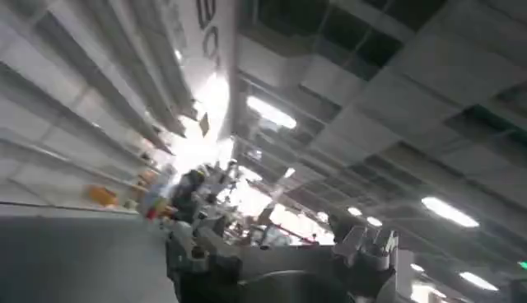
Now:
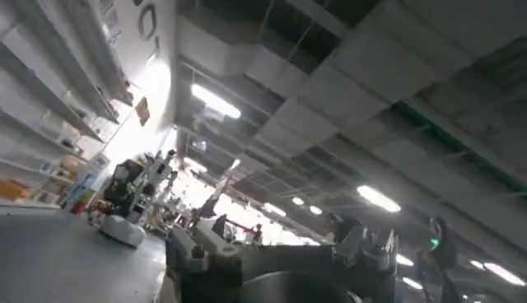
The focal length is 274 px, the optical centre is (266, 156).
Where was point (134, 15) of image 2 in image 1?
[200, 38]
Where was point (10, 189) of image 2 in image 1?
[104, 197]
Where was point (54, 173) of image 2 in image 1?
[135, 183]
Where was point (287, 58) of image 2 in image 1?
[344, 67]
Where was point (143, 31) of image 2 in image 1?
[207, 52]
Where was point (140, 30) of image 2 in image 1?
[204, 50]
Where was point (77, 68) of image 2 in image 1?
[155, 91]
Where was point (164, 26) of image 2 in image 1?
[224, 45]
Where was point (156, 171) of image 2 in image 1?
[217, 181]
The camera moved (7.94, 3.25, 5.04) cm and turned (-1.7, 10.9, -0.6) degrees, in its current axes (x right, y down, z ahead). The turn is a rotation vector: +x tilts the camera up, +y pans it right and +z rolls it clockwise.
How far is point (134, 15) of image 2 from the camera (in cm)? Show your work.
In image 1: (200, 38)
Lens distortion: small
Without the rotation = (200, 38) rotated by (1.7, -10.9, 0.6) degrees = (141, 19)
Parallax in x = 141 − 134 = 7 px, too small to triangulate
Depth by eye ≈ 331.0 cm
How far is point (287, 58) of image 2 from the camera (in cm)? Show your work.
In image 1: (344, 67)
Lens distortion: small
Without the rotation = (344, 67) rotated by (1.7, -10.9, 0.6) degrees = (291, 62)
Parallax in x = 291 − 287 = 4 px, too small to triangulate
Depth by eye ≈ 428.1 cm
